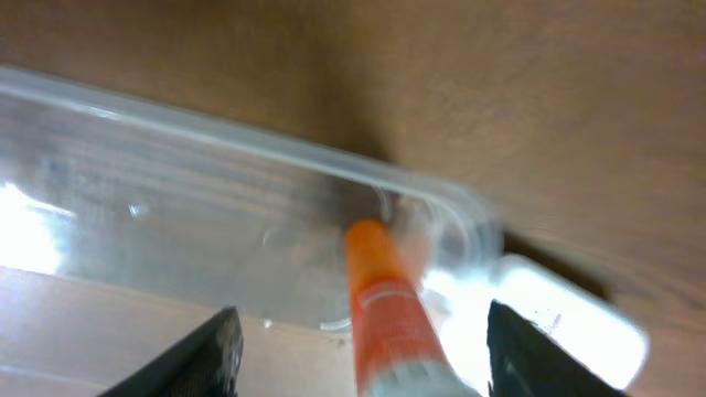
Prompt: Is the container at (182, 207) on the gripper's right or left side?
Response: Left

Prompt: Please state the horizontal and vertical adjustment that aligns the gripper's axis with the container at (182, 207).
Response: 99 millimeters left, then 22 millimeters down

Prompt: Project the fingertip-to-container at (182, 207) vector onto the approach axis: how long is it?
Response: Roughly 116 millimeters

